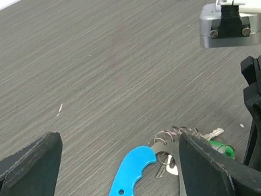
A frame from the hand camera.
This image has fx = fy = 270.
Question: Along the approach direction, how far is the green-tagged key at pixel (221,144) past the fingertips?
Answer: 0.079 m

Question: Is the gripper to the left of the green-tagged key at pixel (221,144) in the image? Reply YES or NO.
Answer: YES

